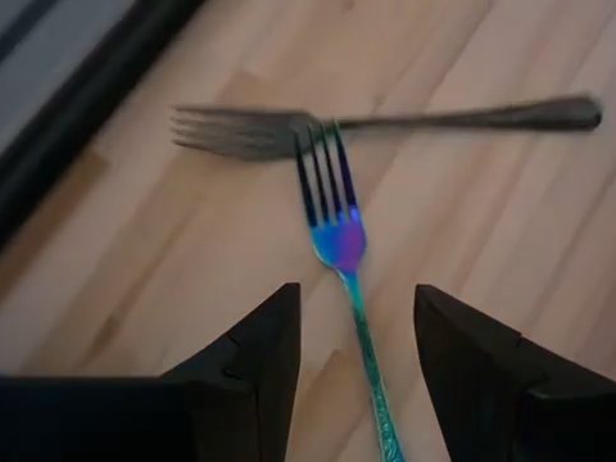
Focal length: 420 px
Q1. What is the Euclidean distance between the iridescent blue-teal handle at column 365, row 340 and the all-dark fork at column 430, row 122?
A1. 11.1 centimeters

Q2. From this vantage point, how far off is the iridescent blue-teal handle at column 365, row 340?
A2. Somewhere near 18.2 centimeters.

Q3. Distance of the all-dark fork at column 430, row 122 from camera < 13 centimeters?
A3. no

